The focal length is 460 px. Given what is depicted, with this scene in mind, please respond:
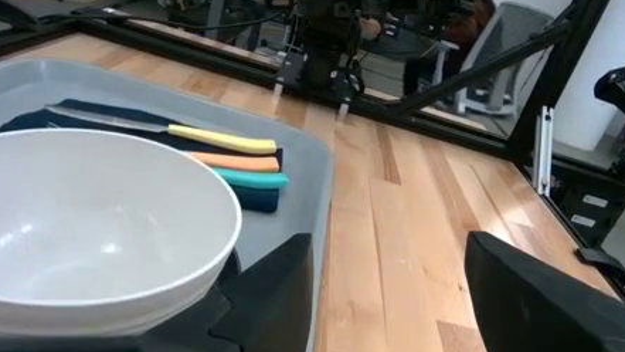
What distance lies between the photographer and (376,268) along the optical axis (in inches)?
15.41

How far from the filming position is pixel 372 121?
74.3cm

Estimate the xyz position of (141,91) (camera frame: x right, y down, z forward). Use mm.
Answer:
(-193, -96, 539)

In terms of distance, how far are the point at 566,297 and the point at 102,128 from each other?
0.444m

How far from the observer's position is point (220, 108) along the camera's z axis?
547 millimetres

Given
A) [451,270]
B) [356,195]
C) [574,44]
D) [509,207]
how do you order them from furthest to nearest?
[574,44], [509,207], [356,195], [451,270]

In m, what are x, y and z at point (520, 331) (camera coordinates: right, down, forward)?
(0.036, 0.027, 0.077)

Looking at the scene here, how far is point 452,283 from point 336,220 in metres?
0.122

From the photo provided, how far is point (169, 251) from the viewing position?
283mm

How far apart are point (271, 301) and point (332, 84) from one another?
2.255 feet

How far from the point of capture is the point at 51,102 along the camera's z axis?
487 millimetres

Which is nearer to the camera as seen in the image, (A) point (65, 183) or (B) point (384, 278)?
(A) point (65, 183)

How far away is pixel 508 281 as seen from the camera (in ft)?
0.265

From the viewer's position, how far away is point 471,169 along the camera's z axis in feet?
2.221

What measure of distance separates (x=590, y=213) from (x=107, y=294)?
2.668 feet

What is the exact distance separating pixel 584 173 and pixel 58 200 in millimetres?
791

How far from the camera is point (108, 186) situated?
0.300 m

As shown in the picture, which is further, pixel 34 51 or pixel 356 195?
pixel 34 51

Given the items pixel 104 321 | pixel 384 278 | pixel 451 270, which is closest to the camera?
pixel 104 321

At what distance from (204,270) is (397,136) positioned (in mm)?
545

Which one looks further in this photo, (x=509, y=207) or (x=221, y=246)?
(x=509, y=207)

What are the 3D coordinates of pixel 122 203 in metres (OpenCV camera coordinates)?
(-0.119, 0.017, 0.301)

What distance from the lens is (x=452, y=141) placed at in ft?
2.483
